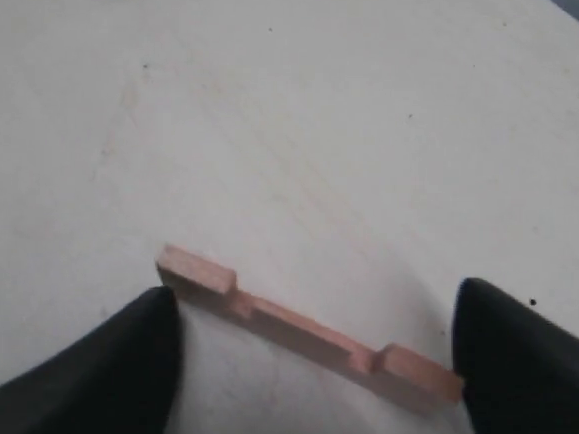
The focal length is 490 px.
farther from camera: point (89, 293) than point (473, 109)?
Nope

Need the farther of point (327, 120) and point (40, 406) from the camera.
point (327, 120)

How far does the camera sit from point (242, 372)? Report lengths in centimeters. Just the number.
12.6

Point (272, 161) — depth? Report lengths in centimeters. Just the number.
15.3

What's the distance from my viewpoint to point (227, 47)? Report lengths in centimeters. Just the number.
17.2

What distance separates point (227, 47) from point (272, 161)? Report lengths in centimeters. Just the number.
4.9

what's the real distance point (242, 372) to point (89, 293)
Report lengths in centimeters. Just the number.
4.4

